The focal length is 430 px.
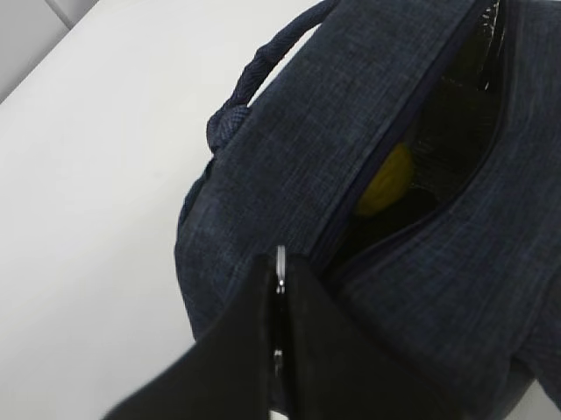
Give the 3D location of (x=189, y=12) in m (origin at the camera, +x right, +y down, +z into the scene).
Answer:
(-0.134, -0.264, 0.628)

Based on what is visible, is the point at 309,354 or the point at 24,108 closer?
the point at 309,354

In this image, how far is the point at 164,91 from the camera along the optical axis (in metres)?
0.55

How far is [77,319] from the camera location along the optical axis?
40.1 centimetres

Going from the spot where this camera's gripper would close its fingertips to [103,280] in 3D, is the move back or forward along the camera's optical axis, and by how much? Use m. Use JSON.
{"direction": "forward", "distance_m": 0.294}

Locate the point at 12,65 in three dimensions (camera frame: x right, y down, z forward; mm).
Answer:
(-421, -202, 676)

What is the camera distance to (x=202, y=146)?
472 mm

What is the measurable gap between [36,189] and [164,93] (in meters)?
0.19

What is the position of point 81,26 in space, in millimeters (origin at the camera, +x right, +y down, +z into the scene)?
(-334, -279, 721)

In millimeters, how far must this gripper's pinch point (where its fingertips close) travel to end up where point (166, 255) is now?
306

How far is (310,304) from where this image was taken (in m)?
0.09

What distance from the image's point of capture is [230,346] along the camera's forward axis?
7.5 centimetres

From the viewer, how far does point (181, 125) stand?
50.2 centimetres

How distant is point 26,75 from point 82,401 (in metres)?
0.56

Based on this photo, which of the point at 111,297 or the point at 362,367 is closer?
the point at 362,367

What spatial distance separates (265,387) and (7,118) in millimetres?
721

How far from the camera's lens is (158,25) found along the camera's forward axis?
638 mm

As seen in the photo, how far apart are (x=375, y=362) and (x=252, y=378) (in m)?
0.02

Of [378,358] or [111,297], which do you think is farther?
[111,297]

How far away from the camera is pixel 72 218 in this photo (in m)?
0.48

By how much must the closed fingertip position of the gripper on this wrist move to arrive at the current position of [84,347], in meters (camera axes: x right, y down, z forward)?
(-0.173, 0.110, 0.261)

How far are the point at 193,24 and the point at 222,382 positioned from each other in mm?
617

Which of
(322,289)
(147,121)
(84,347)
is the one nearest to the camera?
(322,289)

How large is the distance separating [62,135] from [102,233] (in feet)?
0.65

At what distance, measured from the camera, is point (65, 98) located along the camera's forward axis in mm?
618

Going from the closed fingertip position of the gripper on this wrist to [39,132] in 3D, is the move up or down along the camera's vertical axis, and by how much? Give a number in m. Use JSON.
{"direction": "up", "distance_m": 0.110}

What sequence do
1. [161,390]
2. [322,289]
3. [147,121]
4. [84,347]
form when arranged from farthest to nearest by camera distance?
[147,121] > [84,347] > [322,289] > [161,390]
